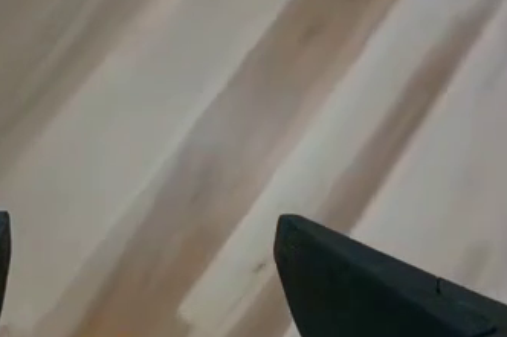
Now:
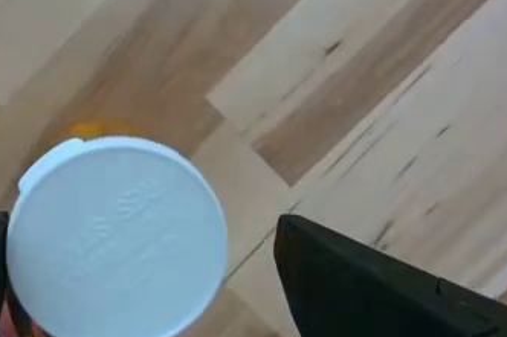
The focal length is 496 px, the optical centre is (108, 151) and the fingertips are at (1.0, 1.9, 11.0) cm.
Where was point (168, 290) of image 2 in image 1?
out of view
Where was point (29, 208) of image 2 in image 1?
out of view
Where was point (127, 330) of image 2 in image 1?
out of view
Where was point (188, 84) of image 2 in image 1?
[162, 302]
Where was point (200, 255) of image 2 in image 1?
out of view
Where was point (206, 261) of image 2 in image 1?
out of view
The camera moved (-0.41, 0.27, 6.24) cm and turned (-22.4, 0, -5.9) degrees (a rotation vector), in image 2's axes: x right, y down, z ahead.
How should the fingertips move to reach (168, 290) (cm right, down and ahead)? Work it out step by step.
Same point in image 1: out of view, so can't triangulate
Depth ~ 9.5 cm
Right of the camera = (x - centre x) * depth / focal length = (168 - 108) * 9.5 / 496 = 1.1 cm
Down from the camera = (y - centre y) * depth / focal length = (290 - 151) * 9.5 / 496 = 2.7 cm
Offset = (right, down, depth) - fingertips = (1.1, 2.7, 9.5) - (1.0, 1.9, 11.0) = (0.1, 0.8, -1.5) cm
Between the fingers? yes
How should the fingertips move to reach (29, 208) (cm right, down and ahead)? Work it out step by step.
Same point in image 1: out of view, so can't triangulate
Depth ~ 9.2 cm
Right of the camera = (x - centre x) * depth / focal length = (29 - 108) * 9.2 / 496 = -1.5 cm
Down from the camera = (y - centre y) * depth / focal length = (208 - 151) * 9.2 / 496 = 1.1 cm
Offset = (right, down, depth) - fingertips = (-1.5, 1.1, 9.2) - (1.0, 1.9, 11.0) = (-2.5, -0.8, -1.8) cm
Between the fingers? maybe
